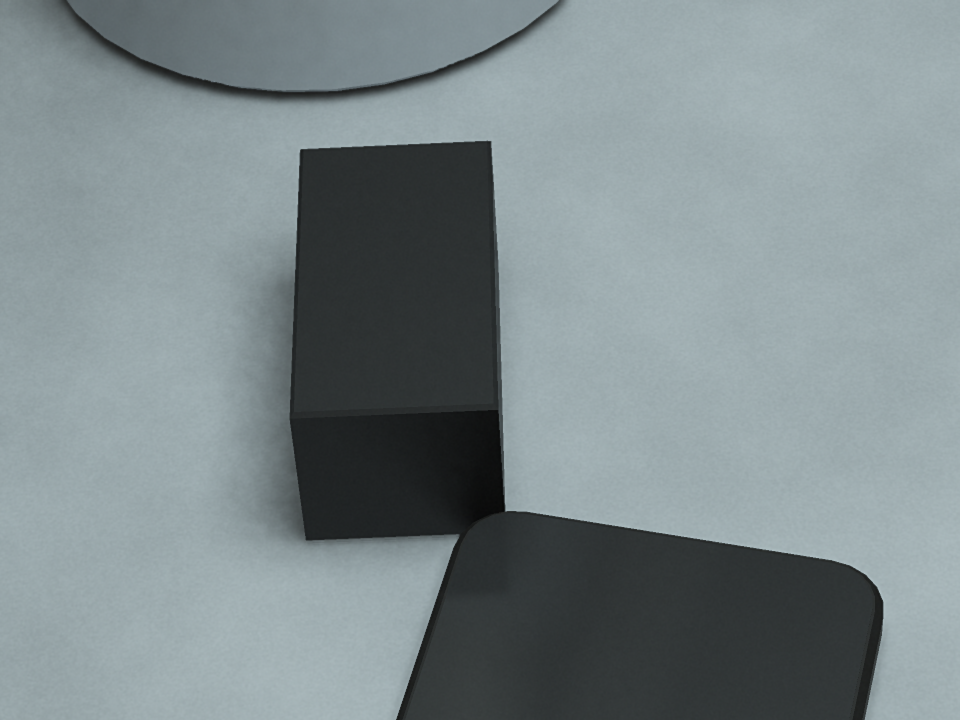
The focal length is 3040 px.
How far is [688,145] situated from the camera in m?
0.625

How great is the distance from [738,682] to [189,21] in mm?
197

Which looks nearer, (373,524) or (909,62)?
(373,524)

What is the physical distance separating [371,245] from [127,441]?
61mm

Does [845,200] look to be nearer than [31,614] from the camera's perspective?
No

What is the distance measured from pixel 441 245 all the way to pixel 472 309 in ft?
0.058

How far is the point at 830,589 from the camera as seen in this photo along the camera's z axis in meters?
0.531

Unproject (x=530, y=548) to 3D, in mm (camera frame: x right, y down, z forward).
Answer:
(9, 34, 541)

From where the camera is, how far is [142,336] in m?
0.594

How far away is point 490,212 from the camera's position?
1.851 feet

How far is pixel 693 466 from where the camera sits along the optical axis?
564mm

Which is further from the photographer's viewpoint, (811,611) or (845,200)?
(845,200)

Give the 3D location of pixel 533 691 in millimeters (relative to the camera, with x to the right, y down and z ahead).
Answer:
(9, 56, 519)

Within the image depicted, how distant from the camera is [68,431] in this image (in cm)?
57.7

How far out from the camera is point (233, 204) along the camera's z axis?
61.9cm

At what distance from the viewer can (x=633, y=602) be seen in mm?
531

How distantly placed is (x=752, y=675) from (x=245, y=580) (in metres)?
0.095
